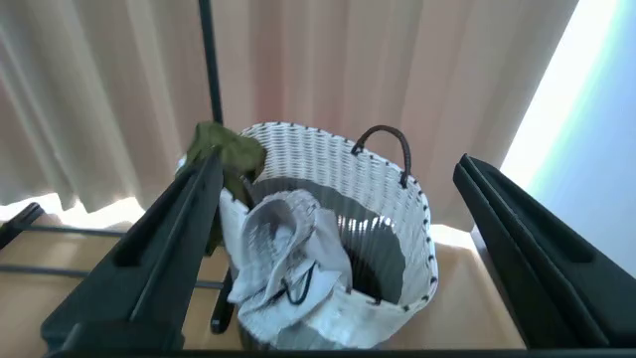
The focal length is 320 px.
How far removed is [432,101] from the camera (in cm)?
91.3

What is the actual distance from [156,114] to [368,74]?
0.60m

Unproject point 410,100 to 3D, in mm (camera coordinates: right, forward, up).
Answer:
(270, 921, 227)

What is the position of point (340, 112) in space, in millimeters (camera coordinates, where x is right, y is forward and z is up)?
(70, 941, 196)

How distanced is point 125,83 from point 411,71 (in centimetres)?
75.1

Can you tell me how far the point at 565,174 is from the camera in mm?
731

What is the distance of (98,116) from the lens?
87.7 cm

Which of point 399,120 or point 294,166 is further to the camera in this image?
point 399,120

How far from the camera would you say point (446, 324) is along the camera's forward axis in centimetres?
86.7

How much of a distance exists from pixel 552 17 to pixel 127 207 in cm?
127.9

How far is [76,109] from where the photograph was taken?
2.794 ft

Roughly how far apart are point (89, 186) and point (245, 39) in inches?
26.87

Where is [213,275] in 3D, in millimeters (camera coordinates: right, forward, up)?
(-279, 868, -258)

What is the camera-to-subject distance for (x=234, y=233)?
1.486ft

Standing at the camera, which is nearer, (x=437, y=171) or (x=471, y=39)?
(x=471, y=39)

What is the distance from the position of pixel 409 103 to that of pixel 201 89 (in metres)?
0.58

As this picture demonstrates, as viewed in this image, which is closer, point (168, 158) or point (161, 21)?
point (161, 21)

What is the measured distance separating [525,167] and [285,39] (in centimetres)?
70.5

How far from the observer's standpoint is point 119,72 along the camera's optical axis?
0.80 m

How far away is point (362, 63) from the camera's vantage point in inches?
33.80

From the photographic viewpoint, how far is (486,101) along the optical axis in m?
0.91
